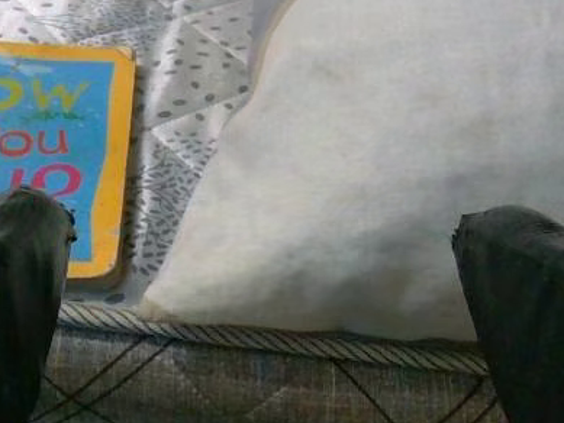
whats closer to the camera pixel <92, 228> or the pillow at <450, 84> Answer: Out of pixel <92, 228> and the pillow at <450, 84>, closest to the camera is the pillow at <450, 84>.
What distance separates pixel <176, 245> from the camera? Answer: The depth of pixel <176, 245> is 0.244 m.
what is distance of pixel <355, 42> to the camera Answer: Pixel <355, 42> lies at roughly 0.229 m from the camera.
